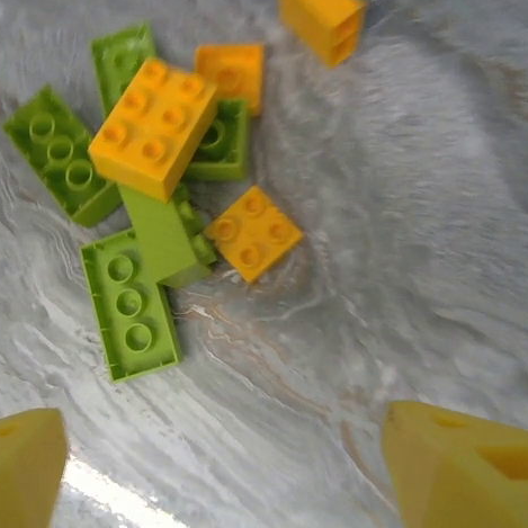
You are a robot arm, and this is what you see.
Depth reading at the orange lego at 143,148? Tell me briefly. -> Maybe 16.0 cm.
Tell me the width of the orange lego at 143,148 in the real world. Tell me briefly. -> The orange lego at 143,148: about 3.5 cm.
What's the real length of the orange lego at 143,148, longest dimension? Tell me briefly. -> Somewhere around 5.0 cm.
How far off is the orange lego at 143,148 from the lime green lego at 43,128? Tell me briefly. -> The distance is about 8.0 cm.
